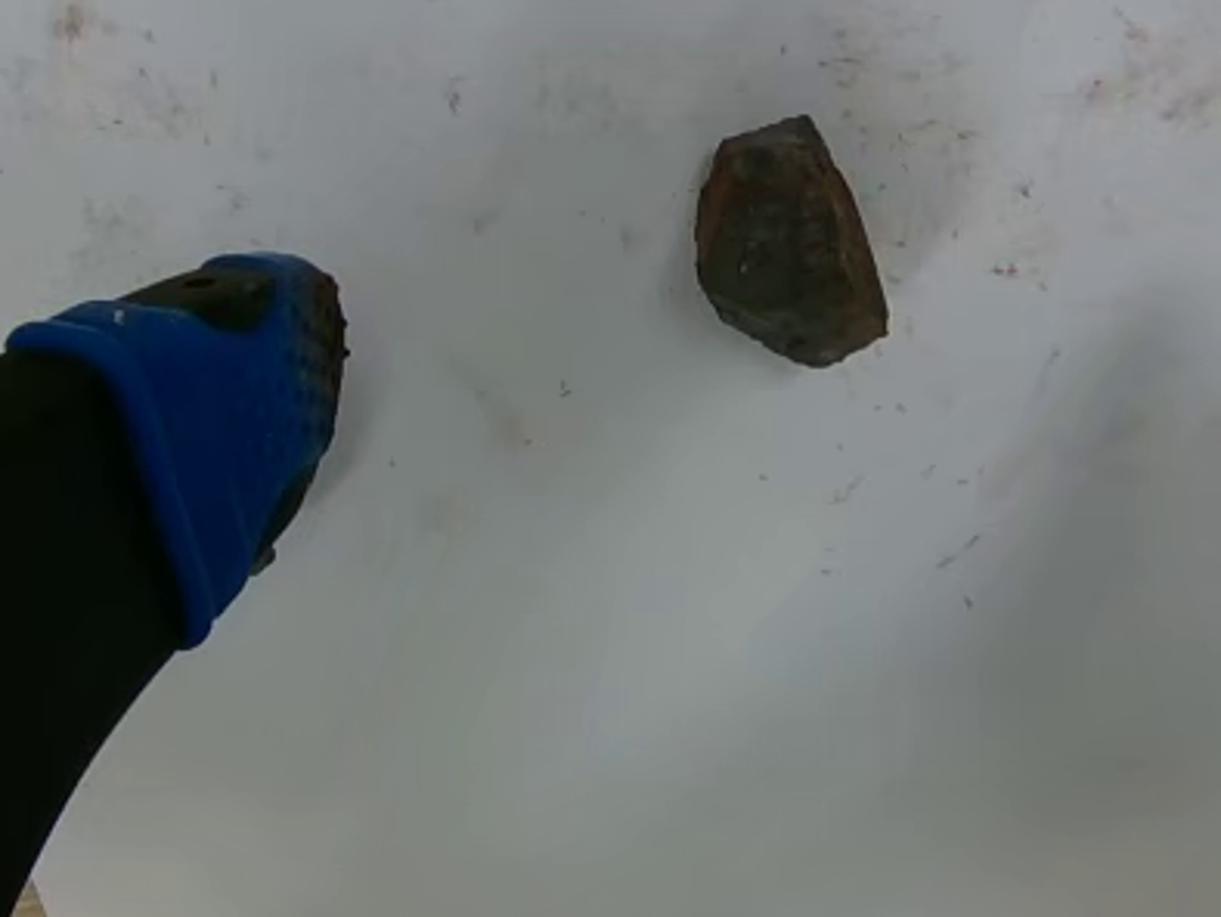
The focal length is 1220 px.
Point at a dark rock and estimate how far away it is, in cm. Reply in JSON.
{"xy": [785, 240], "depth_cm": 12.8}
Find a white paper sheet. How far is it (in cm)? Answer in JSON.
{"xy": [664, 791], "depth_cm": 17.9}
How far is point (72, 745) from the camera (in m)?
0.08
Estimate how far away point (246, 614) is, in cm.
16.2
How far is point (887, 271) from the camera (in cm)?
14.8
